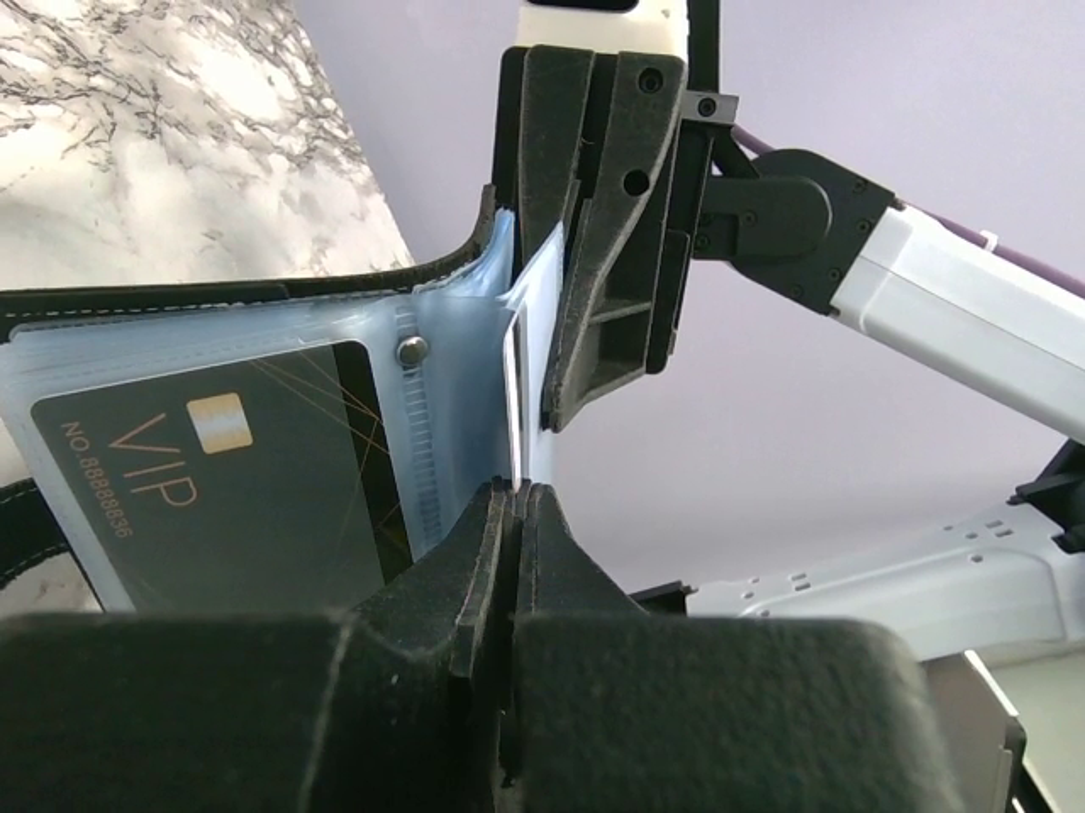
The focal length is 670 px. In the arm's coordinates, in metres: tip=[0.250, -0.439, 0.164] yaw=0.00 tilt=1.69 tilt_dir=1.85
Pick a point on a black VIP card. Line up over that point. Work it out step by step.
Black VIP card: pixel (234, 490)
Where the gripper would land: (401, 538)
Offset right in the picture: about -0.032 m
Offset up in the picture: about -0.009 m (as if seen from straight overhead; perspective puts the point's pixel above the landing spot)
Picture right, in the arm's axes = (cos(yaw), sin(yaw)) = (cos(0.00), sin(0.00)) = (1.000, 0.000)
Picture up, in the arm's axes = (-sin(yaw), cos(yaw)) = (0.000, 1.000)
Move = offset right * picture right + offset up * picture up = -0.032 * (1.000, 0.000) + (-0.009) * (0.000, 1.000) = (-0.032, -0.009) m
Target = tip + move = (0.250, -0.439) + (-0.032, -0.009) = (0.218, -0.448) m
Length of the move = sqrt((-0.032)^2 + (-0.009)^2) = 0.033 m
Already lined up (within 0.02 m)? 0.033 >= 0.02, so no
